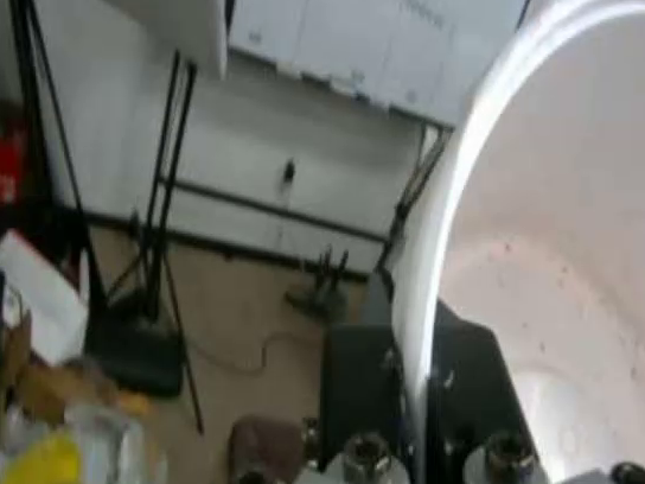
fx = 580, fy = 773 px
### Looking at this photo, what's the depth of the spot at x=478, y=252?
roughly 21.2 centimetres

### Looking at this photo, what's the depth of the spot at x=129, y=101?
roughly 269.6 centimetres

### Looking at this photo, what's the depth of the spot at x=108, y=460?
roughly 154.2 centimetres

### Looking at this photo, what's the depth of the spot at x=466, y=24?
roughly 291.5 centimetres

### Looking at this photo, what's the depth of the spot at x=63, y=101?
roughly 260.6 centimetres

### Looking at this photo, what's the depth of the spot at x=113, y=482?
roughly 152.7 centimetres

